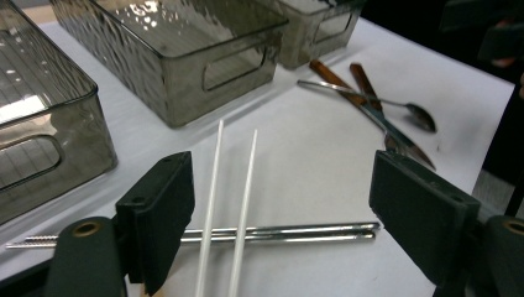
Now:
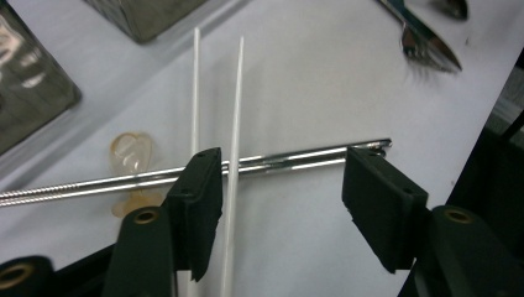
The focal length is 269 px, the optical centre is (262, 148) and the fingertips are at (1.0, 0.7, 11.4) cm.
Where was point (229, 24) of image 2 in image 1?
[244, 119]
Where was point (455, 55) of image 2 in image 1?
[429, 158]
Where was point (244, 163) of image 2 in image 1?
[250, 232]
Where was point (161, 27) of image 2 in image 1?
[191, 117]
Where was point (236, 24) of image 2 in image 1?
[250, 120]
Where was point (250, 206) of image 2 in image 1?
[252, 273]
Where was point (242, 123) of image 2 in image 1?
[250, 198]
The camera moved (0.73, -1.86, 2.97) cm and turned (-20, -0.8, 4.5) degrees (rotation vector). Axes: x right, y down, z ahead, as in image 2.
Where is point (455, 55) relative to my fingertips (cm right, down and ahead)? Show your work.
Match in image 1: (429, 158)
Lens distortion: small
With the camera's turn undone = (429, 158) rotated by (20, 0.8, -4.5) degrees = (441, 46)
Disparity in x = 441 - 455 = -14 px
Pixels from centre = 441 - 262 = 179 px
Depth = (focal length * move right - pixels from centre * move ahead) / disparity = (269 * 0.73 - 179 * 2.97) / (-14) = (196.37 - 531.63) / (-14) = -335.26 / (-14) = 23.9 cm
Right of the camera: about 17.4 cm
Down from the camera: about -8.5 cm
Offset = (right, down, depth) - fingertips = (17.4, -8.5, 23.9) - (1.0, 0.7, 11.4) = (16.4, -9.2, 12.5) cm
Is that point where the fingertips would close? no
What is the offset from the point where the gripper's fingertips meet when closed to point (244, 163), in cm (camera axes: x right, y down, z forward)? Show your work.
Match in image 1: (250, 232)
Lens distortion: small
With the camera's turn undone = (250, 232) rotated by (20, 0.8, -4.5) degrees = (257, 136)
Disparity in y = 136 - 163 = -27 px
Pixels from centre = 136 - 148 = -12 px
Depth = (focal length * move down - pixels from centre * move ahead) / disparity = (269 * (-1.86) - (-12) * 2.97) / (-27) = (-500.34 - (-35.64)) / (-27) = -464.7 / (-27) = 17.2 cm
Right of the camera = (x - centre x) * depth / focal length = (244 - 262) * 17.2 / 269 = -1.2 cm
Down from the camera = (y - centre y) * depth / focal length = (163 - 148) * 17.2 / 269 = 1.0 cm
Offset = (right, down, depth) - fingertips = (-1.2, 1.0, 17.2) - (1.0, 0.7, 11.4) = (-2.2, 0.3, 5.8) cm
Is that point where the fingertips would close? no
